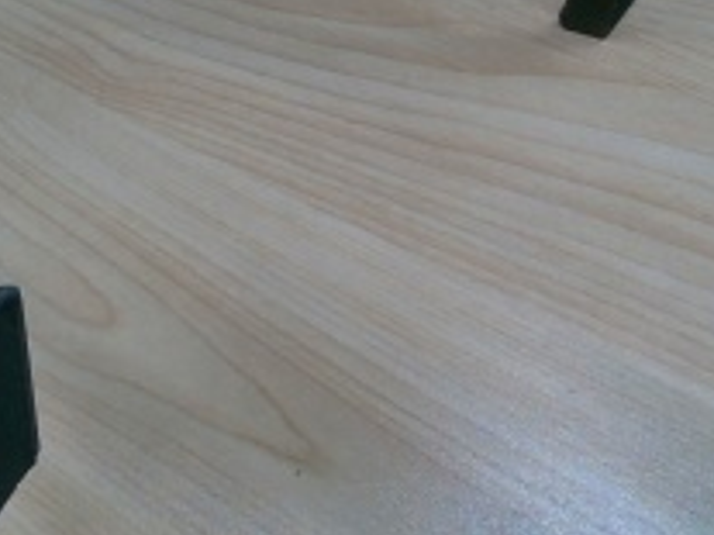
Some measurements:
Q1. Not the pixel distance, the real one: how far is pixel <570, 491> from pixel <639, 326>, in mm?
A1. 45 mm

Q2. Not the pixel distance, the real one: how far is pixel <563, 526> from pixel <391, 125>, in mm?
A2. 121 mm

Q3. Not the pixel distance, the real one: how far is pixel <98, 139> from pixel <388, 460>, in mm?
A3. 129 mm

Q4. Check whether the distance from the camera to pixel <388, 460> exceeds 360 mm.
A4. Nope

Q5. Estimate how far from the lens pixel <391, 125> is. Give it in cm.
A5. 21.8 cm

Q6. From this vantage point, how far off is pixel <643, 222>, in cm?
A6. 19.2 cm

